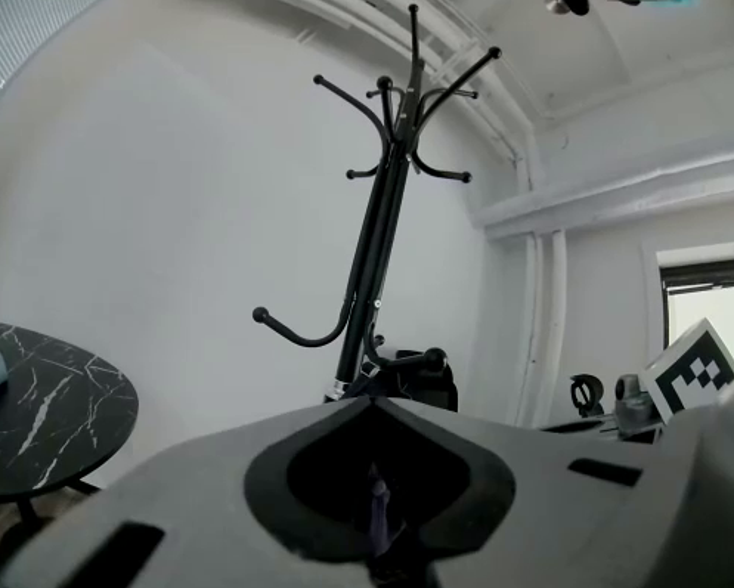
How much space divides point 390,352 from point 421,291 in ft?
1.22

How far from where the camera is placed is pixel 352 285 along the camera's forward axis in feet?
0.98

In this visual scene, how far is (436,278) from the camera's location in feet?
4.13

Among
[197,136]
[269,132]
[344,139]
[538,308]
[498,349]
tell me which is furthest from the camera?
[498,349]

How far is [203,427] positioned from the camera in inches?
26.11

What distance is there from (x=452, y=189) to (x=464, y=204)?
142 millimetres

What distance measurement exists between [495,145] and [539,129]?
1.483 ft

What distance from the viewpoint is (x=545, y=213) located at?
115.3 centimetres

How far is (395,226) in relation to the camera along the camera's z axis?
0.31m

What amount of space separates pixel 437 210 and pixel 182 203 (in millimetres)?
1315

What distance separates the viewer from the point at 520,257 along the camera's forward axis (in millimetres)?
1463

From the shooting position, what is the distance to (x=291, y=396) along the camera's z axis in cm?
84.3

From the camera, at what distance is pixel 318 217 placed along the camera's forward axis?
0.93 metres

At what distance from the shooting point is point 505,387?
126.9cm

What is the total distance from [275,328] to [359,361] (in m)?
0.12

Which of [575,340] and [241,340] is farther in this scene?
[575,340]

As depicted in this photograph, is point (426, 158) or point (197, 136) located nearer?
point (197, 136)

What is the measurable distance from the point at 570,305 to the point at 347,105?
1.78 m

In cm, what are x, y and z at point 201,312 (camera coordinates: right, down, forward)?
(-59.6, 6.9, 69.9)

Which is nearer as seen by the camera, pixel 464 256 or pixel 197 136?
pixel 197 136

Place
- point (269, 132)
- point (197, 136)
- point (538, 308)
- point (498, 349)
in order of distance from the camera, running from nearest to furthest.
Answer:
point (197, 136), point (269, 132), point (538, 308), point (498, 349)

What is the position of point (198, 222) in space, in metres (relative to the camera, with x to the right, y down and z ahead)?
(-0.628, -0.265, 0.696)

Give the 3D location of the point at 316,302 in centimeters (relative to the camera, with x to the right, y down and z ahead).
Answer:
(-20.9, 3.4, 91.4)
